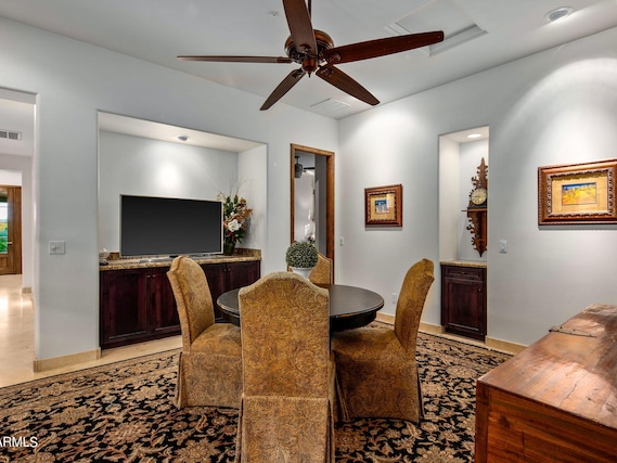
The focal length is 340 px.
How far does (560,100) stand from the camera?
3.27 m

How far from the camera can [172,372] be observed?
2.99m

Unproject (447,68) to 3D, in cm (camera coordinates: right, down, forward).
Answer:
(153, -179, 377)

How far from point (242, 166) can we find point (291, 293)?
3.91 meters

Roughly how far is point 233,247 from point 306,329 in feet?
11.4

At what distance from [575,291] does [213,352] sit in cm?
326

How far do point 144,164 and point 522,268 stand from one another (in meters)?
4.60

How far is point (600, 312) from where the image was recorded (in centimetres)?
202

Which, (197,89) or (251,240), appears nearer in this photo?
(197,89)

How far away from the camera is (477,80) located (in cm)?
386

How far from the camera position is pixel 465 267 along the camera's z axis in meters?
4.00

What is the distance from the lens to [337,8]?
2749 millimetres

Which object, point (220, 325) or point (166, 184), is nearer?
point (220, 325)

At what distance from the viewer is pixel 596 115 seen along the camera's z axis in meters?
3.07

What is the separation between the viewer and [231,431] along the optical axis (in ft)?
6.95

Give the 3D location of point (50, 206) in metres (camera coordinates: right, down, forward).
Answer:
(-2.35, -0.23, 3.10)

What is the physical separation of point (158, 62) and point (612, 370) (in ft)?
14.1

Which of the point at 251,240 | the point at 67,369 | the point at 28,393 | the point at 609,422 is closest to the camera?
the point at 609,422

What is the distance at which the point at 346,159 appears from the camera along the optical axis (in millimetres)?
5374

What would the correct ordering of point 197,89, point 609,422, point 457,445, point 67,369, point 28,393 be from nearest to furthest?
point 609,422, point 457,445, point 28,393, point 67,369, point 197,89

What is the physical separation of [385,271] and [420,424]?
8.97 feet

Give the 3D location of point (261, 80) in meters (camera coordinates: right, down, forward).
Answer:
(-0.56, -1.80, 4.08)

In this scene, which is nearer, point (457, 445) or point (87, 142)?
point (457, 445)
